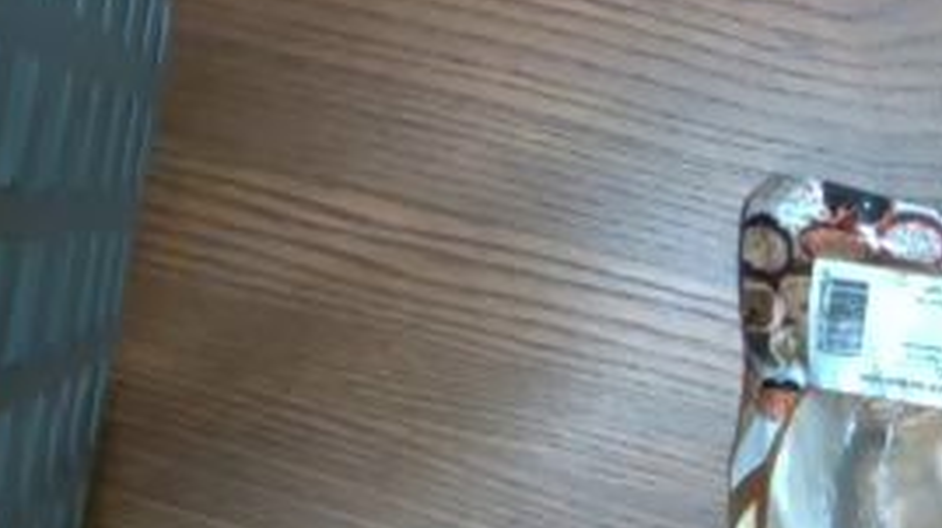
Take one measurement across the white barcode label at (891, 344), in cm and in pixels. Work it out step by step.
Actual size ≈ 3.8 cm
Endpoints: (884, 396), (902, 271)
Size in the image = sqrt((902 - 884)^2 + (396 - 271)^2) = 126 px
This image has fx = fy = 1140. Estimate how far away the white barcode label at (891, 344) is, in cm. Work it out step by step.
Distance from the camera = focal length * actual size / size in the image = 1140 * 3.8 / 126 = 34.4 cm
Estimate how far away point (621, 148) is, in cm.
38.0
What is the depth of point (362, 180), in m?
0.38
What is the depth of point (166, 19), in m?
0.35
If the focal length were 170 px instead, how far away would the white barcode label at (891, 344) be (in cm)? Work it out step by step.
Distance from the camera = focal length * actual size / size in the image = 170 * 3.8 / 126 = 5.1 cm
